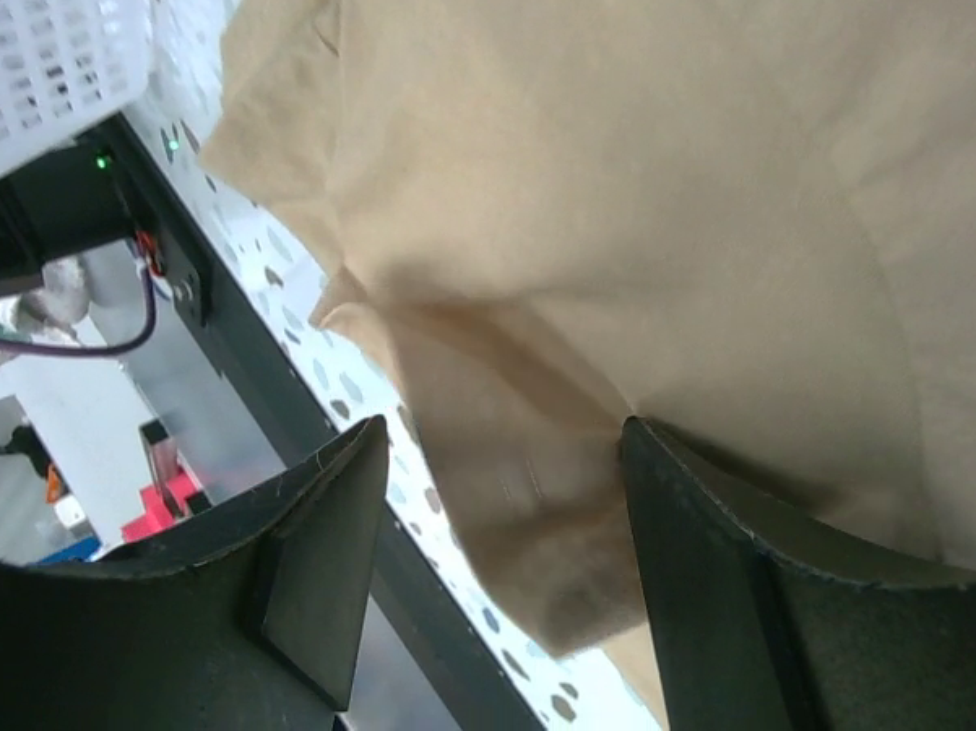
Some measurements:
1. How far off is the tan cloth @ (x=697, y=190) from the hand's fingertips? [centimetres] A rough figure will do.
Roughly 7 cm
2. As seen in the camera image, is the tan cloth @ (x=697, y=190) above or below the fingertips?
Above
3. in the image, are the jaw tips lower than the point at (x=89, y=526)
No
